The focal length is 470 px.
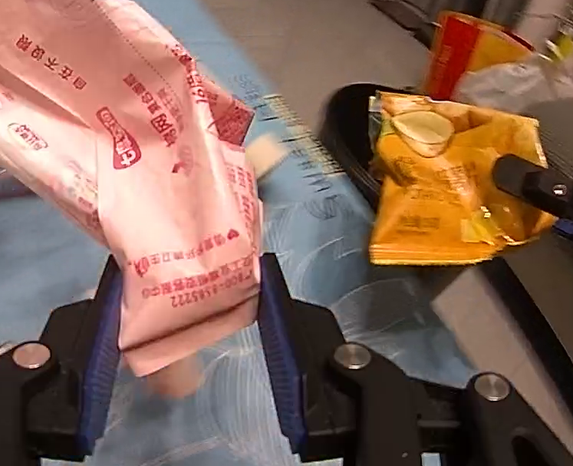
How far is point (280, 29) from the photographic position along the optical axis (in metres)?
1.53

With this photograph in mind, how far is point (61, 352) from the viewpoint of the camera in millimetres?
80

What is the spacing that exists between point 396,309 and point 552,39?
174.1cm

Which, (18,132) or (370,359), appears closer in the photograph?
(370,359)

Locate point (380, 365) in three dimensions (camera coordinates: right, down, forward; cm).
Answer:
(1.7, 2.4, 8.2)

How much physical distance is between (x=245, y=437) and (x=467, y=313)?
840 mm

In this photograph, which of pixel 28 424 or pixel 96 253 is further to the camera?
pixel 96 253

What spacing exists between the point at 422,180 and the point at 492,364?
2.629 feet

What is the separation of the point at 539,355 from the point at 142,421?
1.00 metres

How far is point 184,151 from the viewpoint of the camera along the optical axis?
0.12m

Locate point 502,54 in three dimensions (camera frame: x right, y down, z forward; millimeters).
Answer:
(673, -489, 1240)

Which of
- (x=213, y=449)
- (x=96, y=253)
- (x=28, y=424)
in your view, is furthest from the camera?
(x=96, y=253)

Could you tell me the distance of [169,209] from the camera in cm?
11.6

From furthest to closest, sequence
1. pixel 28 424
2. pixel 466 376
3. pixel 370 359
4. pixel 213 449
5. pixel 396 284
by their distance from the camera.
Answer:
pixel 396 284 > pixel 466 376 > pixel 213 449 > pixel 370 359 > pixel 28 424

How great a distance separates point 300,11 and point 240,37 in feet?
1.44

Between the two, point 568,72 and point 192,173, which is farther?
point 568,72

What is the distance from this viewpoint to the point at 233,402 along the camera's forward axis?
9.77 inches

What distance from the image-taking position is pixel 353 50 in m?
1.61

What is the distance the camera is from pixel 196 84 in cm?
12.2

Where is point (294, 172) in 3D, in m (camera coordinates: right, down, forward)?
(0.006, -0.049, 0.384)

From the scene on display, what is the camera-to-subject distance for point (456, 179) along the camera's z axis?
0.25 metres

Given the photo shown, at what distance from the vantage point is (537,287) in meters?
0.89

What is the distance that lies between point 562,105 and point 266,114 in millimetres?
803
